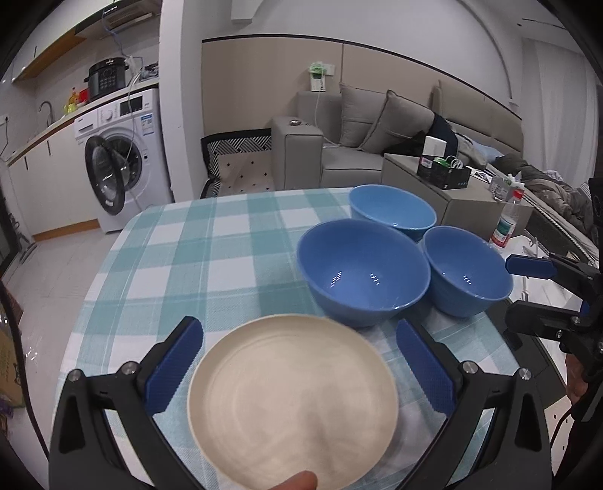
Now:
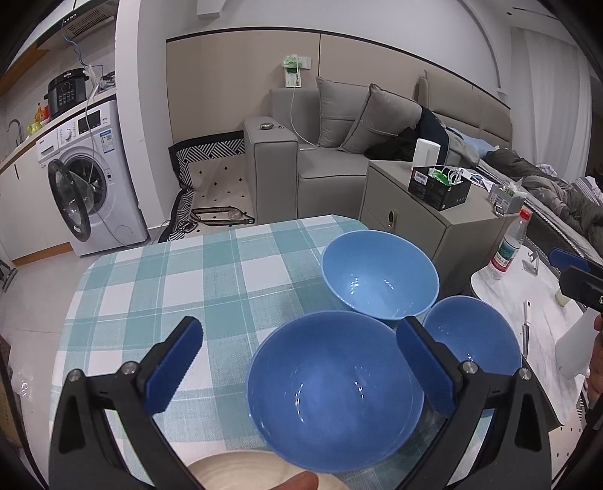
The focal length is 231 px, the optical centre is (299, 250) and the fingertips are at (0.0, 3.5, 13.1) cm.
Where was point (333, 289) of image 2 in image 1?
[361, 211]
